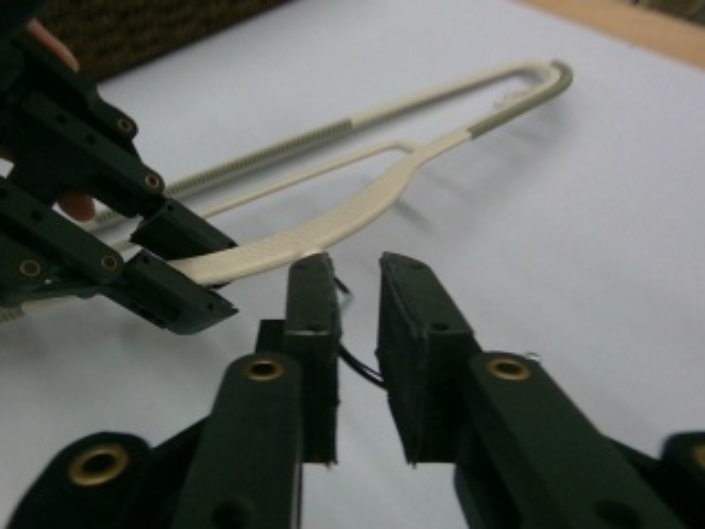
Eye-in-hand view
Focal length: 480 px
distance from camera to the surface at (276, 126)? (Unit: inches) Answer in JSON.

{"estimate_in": 11.5}

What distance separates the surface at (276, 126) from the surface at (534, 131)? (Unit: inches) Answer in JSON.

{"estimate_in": 6.0}

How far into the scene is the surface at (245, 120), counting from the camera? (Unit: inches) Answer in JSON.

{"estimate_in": 11.6}

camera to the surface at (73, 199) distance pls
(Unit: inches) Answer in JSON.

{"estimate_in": 7.0}

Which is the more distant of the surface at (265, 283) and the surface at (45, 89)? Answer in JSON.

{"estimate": "surface at (265, 283)"}

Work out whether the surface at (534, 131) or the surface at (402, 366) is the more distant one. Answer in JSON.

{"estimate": "surface at (534, 131)"}

